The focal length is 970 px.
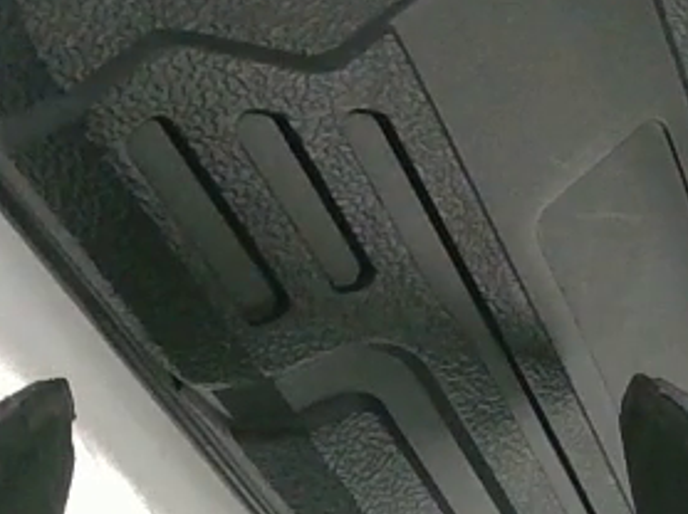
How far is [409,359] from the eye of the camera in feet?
0.484

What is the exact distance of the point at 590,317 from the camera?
0.170 m

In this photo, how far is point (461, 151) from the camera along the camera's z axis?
0.145 m

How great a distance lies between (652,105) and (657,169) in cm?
1.2

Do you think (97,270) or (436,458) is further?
(436,458)

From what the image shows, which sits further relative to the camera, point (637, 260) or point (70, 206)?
point (637, 260)

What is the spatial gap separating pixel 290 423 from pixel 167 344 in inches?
0.89

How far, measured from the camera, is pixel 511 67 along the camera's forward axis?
0.483ft

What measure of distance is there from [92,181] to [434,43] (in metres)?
0.053

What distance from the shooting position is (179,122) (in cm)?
12.0

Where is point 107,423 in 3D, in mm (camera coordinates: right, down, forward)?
(-44, 31, 180)

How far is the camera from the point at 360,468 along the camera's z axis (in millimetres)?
146

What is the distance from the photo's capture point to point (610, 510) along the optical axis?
18.5 cm

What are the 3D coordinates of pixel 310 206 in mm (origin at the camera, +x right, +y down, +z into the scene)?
(-5, -7, 132)

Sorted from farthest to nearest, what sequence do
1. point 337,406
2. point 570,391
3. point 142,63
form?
point 570,391
point 337,406
point 142,63

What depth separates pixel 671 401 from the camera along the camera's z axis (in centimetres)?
13.1

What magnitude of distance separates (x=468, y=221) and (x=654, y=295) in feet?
0.168

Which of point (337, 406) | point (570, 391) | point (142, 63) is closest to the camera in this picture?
point (142, 63)

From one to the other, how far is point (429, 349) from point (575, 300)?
0.032 meters

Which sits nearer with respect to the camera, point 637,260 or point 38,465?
point 38,465

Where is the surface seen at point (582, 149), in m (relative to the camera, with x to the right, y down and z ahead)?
(0.039, -0.018, 0.160)

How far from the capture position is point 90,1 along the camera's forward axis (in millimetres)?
113
